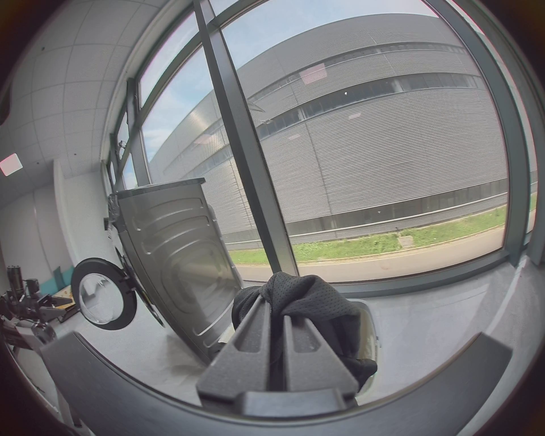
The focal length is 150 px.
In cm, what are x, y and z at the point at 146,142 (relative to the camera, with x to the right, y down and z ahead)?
(-153.8, -91.9, 133.5)

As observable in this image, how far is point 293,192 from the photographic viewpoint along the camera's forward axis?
75.2cm

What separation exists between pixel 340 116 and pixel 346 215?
1.502 feet

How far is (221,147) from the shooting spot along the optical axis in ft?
2.880

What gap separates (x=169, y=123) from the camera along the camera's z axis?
3.448 feet

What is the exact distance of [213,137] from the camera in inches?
34.96

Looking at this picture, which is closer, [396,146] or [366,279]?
[396,146]

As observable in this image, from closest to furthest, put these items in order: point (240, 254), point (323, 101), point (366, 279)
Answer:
1. point (323, 101)
2. point (366, 279)
3. point (240, 254)

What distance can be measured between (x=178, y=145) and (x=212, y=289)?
3.931ft

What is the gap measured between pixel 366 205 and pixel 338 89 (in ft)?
1.780

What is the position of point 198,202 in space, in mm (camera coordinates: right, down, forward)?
(-323, -68, 608)

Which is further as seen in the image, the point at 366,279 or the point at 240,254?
the point at 240,254

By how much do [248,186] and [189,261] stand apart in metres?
0.416

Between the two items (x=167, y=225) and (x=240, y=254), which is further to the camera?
(x=240, y=254)

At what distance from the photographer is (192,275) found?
1.683 ft

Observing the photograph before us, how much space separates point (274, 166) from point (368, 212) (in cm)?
51.8

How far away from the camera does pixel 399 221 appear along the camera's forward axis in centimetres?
56.7

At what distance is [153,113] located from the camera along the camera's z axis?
3.793 ft

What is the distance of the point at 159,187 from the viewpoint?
1.502 feet

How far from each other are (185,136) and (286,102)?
88.8 centimetres

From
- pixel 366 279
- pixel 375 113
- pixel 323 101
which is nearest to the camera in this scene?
pixel 375 113

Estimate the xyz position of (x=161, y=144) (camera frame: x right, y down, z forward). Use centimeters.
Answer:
(-112.2, -74.4, 118.0)

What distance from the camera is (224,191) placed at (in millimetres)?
962
